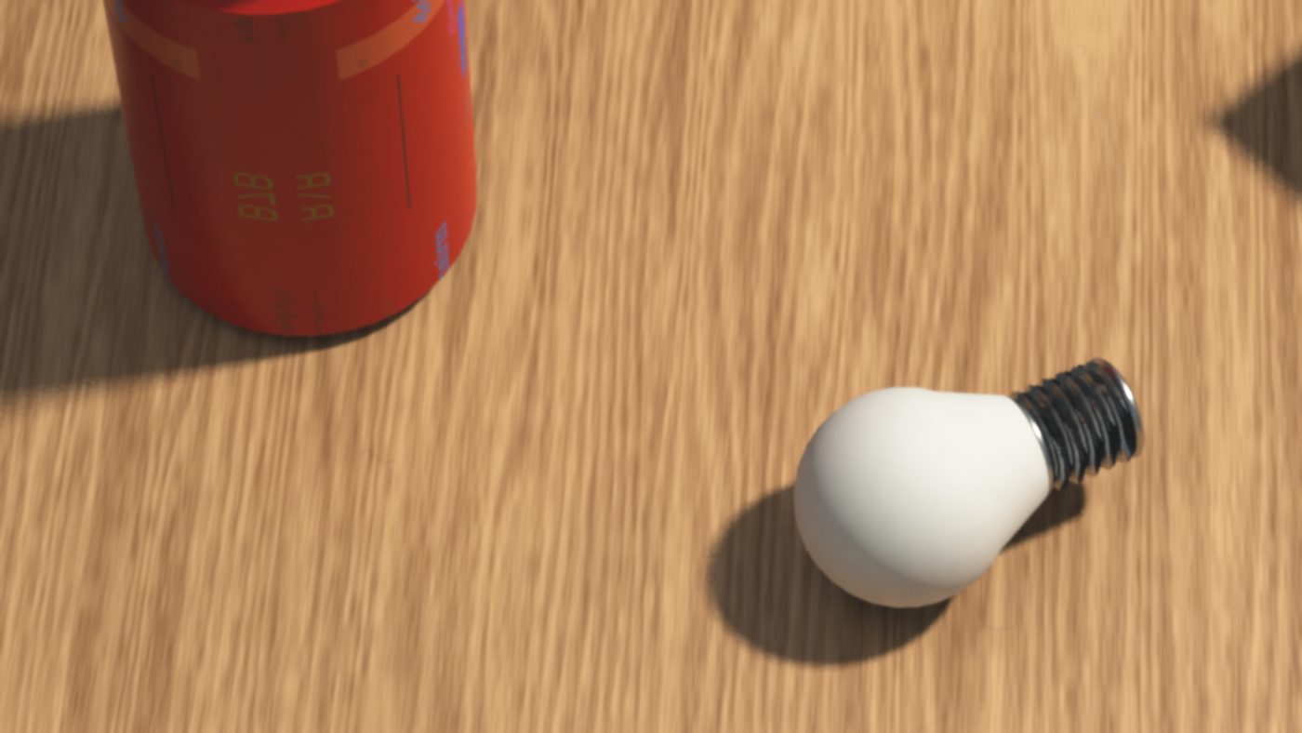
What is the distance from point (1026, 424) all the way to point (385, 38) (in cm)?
17.1

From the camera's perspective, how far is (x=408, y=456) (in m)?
1.003

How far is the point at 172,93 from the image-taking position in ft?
3.102

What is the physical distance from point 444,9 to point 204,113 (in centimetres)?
5.9

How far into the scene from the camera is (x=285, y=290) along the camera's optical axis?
99.9 cm

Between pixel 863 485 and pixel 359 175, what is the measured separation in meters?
0.136

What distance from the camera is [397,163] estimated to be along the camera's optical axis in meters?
0.971

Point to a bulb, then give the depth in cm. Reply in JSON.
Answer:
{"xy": [950, 477], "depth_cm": 94.4}

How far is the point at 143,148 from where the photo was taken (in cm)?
98.1

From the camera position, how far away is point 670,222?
3.413 feet

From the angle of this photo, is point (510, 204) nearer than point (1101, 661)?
No

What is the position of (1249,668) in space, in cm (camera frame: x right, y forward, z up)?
(13.8, 97.1, -7.0)

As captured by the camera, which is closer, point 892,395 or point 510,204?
point 892,395

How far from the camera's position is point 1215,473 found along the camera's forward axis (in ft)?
3.280

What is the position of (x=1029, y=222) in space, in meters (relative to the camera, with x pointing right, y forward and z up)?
(0.094, 1.040, 0.036)

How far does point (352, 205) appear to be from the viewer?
3.197 ft

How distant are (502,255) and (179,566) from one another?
0.116 metres
